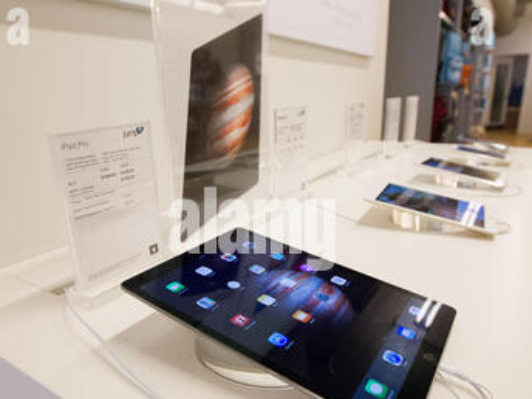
Input: What's the depth of the smaller tablet on display @ [433, 208] in this frame in millimeters? Leave out the unit.
Output: 750
Input: Identify the one closer to the camera: the printed info card @ [109, 201] or the spot at pixel [37, 152].
Output: printed info card @ [109, 201]
Input: Quick one: depth of the ipad pro tablet @ [308, 325] in millimeters? Leave out the unit.
Output: 411
Input: At what distance from the camera does the spot at pixel [28, 71] appear in millimeters? Leave out the unit.
Output: 564
Input: The ipad pro tablet @ [308, 325] and the spot at pixel [464, 334]: distance in millimeters? Leave out the unit.
Output: 172
Input: The spot at pixel [30, 164] and the spot at pixel [464, 334]: which is further from the camera?
Output: spot at pixel [30, 164]
